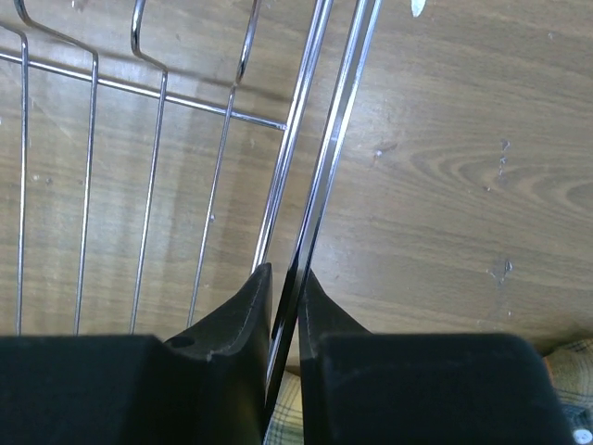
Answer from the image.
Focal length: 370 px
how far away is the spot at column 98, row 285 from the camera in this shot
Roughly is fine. 0.22 m
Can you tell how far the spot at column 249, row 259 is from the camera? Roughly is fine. 0.22 m
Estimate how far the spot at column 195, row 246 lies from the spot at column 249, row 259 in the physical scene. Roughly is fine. 0.03 m
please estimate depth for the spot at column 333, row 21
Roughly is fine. 0.18 m
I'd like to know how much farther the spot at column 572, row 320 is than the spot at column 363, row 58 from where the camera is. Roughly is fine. 0.05 m
